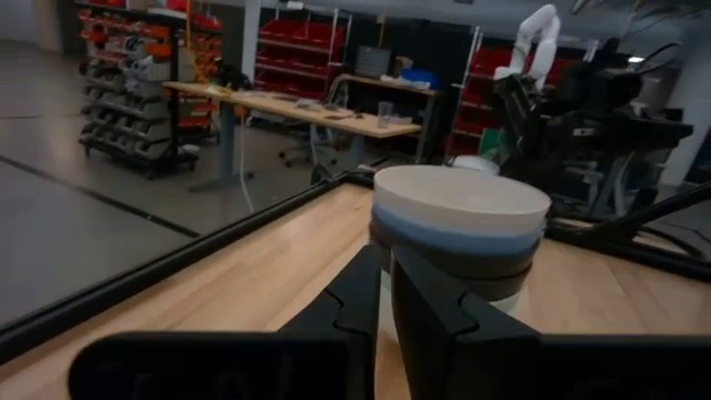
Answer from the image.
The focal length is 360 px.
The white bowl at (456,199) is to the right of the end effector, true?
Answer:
yes
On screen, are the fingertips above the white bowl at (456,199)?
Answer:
no
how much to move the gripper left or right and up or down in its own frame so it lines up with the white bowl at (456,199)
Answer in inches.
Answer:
2.6 inches to the right, 1.5 inches down
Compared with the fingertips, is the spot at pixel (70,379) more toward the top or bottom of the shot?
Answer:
bottom
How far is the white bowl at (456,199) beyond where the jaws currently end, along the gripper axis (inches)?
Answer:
6.7 inches
